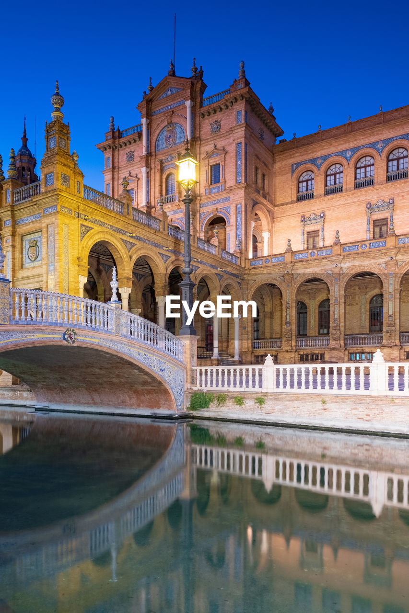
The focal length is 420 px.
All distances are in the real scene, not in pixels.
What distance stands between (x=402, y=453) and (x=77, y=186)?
42.0 ft

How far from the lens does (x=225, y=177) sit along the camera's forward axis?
1078 inches

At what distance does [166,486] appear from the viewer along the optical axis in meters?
6.43

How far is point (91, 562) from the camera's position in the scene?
3.94 meters

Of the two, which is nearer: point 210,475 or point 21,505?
point 21,505

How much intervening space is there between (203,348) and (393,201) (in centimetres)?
1485

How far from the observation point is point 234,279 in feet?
82.7

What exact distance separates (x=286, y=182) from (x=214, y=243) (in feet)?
22.9

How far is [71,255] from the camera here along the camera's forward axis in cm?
1445

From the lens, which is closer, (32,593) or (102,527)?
(32,593)

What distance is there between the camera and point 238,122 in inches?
1064

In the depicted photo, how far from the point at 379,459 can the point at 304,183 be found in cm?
2476

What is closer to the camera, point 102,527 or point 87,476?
point 102,527

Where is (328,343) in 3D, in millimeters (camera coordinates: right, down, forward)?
(7139, 2117, 24203)

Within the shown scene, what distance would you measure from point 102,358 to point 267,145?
2285 cm

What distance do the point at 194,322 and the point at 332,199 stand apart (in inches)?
483

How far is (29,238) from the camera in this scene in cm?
1527

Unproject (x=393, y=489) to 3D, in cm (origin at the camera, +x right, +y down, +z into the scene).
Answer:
(282, 274, 627)

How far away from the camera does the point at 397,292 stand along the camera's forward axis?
856 inches

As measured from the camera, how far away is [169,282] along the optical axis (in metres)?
25.8

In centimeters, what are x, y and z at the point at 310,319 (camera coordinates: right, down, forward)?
(702, 84, 2767)

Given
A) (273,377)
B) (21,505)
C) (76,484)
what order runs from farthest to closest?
(273,377) > (76,484) > (21,505)

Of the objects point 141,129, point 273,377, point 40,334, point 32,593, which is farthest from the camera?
point 141,129
